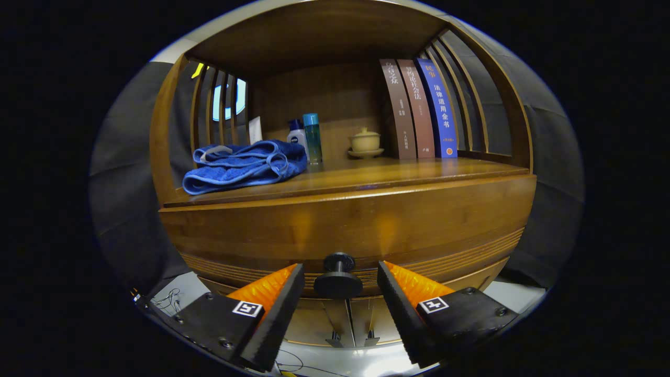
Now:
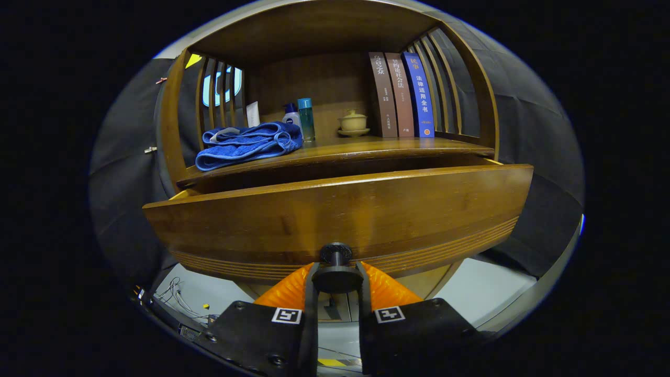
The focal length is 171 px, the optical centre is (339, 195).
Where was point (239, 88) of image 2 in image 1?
[242, 102]
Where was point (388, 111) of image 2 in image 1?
[405, 128]
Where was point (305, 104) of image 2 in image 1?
[312, 121]
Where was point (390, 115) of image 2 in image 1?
[408, 132]
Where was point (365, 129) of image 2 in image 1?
[379, 149]
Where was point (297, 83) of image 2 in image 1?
[303, 96]
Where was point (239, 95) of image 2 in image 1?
[242, 109]
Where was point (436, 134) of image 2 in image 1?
[460, 153]
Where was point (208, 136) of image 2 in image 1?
[199, 154]
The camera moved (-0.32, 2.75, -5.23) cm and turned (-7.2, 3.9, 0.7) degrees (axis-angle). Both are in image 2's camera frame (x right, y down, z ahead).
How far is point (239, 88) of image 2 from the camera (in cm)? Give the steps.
Match in image 1: (242, 102)
Lens distortion: too large to triangulate
Depth ≈ 36.7 cm
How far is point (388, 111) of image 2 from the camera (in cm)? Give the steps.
Match in image 1: (405, 128)
Lens distortion: too large to triangulate
Depth ≈ 32.9 cm
